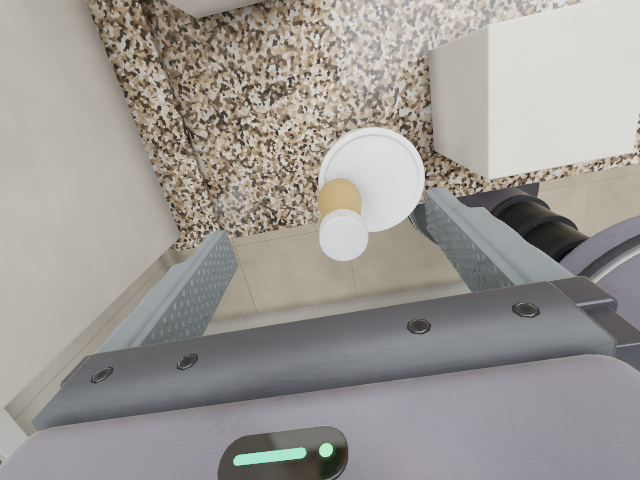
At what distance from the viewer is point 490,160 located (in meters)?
0.260

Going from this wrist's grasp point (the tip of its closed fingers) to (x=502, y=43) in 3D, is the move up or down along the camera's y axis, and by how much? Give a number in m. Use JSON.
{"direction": "up", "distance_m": 0.131}

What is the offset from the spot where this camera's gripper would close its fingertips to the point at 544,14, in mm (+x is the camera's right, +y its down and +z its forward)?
(147, -146, 35)

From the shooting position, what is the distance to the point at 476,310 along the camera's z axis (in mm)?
67

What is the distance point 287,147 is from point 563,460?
0.399 meters

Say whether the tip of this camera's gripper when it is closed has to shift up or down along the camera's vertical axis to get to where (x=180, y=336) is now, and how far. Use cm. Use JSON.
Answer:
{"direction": "down", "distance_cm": 4.2}

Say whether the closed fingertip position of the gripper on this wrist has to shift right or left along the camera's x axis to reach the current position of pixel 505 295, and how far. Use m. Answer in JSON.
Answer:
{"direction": "right", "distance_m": 0.036}

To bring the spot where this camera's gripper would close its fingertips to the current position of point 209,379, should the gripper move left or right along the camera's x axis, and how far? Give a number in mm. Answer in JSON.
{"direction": "left", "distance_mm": 26}

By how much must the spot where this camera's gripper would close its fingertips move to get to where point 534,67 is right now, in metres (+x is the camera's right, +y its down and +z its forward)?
(0.149, -0.117, 0.048)

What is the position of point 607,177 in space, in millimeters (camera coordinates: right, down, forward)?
(1150, -250, 1313)

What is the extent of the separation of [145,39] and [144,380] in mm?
404

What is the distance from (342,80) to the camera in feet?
1.228

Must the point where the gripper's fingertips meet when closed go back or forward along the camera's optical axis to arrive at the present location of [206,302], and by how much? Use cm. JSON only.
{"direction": "back", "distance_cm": 3.7}

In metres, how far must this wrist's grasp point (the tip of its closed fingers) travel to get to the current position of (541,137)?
0.194

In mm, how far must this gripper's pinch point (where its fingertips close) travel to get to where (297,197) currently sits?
253

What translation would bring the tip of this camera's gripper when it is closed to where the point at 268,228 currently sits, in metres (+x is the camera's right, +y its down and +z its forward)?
(-0.074, -0.010, 0.265)

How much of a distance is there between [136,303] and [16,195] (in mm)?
1135

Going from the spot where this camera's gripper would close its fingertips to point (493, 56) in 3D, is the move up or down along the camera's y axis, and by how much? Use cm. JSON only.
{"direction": "up", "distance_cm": 12.3}

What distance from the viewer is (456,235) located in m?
0.132

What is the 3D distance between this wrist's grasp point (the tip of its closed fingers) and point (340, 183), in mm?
112
